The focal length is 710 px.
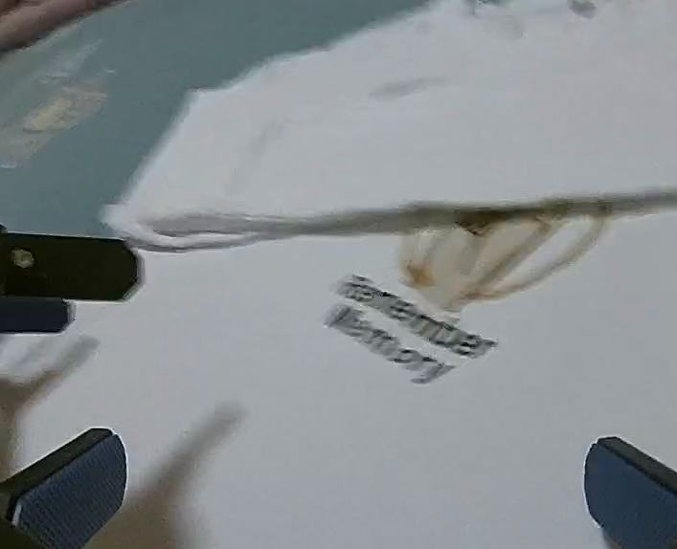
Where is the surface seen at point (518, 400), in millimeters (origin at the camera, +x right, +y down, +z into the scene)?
(49, 35, 190)

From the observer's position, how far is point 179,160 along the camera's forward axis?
409 mm

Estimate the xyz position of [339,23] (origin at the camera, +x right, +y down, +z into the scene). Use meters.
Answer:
(0.000, -0.186, 0.507)

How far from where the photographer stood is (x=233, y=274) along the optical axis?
305mm

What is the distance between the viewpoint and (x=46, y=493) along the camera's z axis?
98 millimetres

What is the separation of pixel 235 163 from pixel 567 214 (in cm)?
19.3

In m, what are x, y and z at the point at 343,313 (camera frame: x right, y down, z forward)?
(0.002, 0.014, 0.253)

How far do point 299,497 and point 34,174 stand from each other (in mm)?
451

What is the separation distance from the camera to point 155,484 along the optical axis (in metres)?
0.225

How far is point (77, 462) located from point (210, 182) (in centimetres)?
26.9

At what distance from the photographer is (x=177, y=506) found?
21.5 cm

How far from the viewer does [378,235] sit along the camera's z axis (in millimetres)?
280

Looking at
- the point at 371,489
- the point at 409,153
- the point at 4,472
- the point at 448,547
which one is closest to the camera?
the point at 448,547

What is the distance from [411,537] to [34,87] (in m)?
0.844

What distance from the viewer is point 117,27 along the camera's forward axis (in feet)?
2.952

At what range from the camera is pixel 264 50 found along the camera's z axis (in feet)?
1.750

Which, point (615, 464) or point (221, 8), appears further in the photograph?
point (221, 8)

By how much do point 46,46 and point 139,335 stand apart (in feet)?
3.206

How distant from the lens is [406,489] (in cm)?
18.5

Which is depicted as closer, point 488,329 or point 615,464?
point 615,464

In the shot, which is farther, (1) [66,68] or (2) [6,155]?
(1) [66,68]

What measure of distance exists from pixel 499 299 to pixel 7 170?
530 mm

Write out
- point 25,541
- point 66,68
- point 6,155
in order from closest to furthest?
point 25,541
point 6,155
point 66,68
